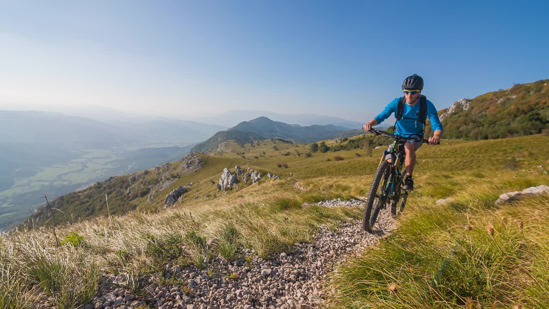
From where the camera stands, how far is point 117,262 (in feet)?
10.7

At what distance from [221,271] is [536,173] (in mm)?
21303

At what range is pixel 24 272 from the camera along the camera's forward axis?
8.70ft

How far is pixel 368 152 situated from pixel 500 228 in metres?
62.3

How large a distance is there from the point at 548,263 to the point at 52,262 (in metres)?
5.87

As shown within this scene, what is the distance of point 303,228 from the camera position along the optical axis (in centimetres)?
504

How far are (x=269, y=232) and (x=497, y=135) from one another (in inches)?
2948

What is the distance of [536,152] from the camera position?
2397cm

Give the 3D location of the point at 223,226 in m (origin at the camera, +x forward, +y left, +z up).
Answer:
(4.50, 1.14, -1.60)

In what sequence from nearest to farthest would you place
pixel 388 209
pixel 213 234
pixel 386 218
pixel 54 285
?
1. pixel 54 285
2. pixel 213 234
3. pixel 386 218
4. pixel 388 209

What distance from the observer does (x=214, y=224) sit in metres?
4.80

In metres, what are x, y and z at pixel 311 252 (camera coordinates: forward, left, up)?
(4.07, -0.74, -1.96)

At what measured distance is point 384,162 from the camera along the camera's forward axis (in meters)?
5.47

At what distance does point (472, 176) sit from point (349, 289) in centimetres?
1603

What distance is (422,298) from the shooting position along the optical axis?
6.56 feet

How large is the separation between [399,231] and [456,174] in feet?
55.5

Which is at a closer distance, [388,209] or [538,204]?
[538,204]

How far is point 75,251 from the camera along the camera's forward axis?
3328mm

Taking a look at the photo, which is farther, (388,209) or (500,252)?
(388,209)

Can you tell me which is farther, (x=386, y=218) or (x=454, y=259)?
(x=386, y=218)

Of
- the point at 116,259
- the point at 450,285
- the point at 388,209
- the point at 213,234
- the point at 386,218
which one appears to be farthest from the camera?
the point at 388,209

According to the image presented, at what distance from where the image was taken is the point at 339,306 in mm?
2354

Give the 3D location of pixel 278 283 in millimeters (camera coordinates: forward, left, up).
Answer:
(3139, -63, -1987)
